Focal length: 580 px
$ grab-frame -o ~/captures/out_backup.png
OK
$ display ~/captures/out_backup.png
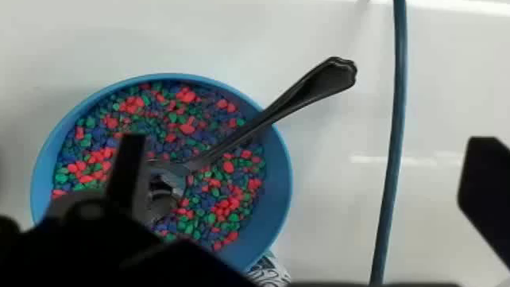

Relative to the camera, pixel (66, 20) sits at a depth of 15 inches.
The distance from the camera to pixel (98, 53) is 16 inches.
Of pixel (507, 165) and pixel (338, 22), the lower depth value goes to pixel (507, 165).
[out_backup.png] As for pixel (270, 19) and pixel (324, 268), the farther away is pixel (324, 268).
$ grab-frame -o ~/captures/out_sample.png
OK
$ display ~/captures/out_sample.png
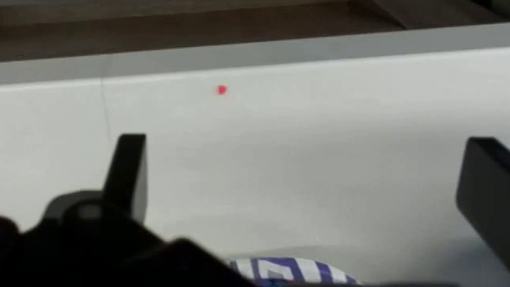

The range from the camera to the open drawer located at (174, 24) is 19 inches.
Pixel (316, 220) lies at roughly 13 inches from the camera.
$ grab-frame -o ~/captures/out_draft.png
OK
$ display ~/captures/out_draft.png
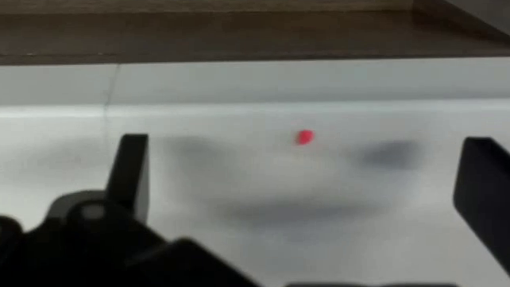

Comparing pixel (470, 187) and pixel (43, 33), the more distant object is pixel (43, 33).
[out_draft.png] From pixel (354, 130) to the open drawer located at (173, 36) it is 8 inches.
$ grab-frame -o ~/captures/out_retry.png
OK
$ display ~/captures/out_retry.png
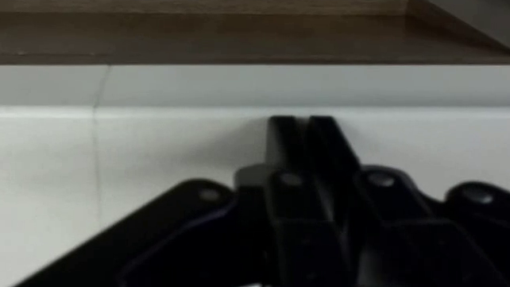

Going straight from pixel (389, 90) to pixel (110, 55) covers 7 inches.
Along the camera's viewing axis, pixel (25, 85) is 7 inches out.
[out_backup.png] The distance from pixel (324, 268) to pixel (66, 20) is 12 inches.
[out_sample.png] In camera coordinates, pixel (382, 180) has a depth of 12 inches.
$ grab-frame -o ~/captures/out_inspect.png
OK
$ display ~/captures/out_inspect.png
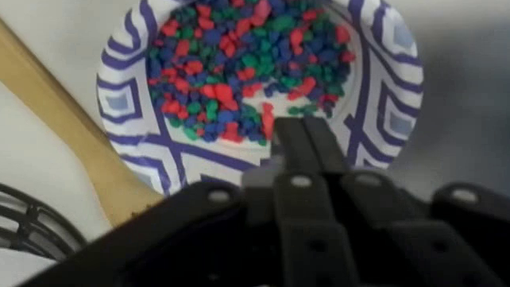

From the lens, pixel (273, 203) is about 5 inches away.
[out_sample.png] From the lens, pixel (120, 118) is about 11 inches away.
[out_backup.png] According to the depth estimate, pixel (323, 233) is 20 inches from the camera.
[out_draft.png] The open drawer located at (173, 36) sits 14 inches from the camera.
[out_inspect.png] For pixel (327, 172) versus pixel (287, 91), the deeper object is pixel (287, 91).
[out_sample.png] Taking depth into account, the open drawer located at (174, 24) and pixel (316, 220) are 9 inches apart.
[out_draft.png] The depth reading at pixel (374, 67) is 8 inches.
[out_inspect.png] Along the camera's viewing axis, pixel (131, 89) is 11 inches out.
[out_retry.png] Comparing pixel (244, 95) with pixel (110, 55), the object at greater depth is pixel (110, 55).
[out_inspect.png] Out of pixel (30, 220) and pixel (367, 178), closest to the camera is pixel (367, 178).
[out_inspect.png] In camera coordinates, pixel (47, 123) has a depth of 12 inches.
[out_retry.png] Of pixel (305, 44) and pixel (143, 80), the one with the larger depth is pixel (305, 44).
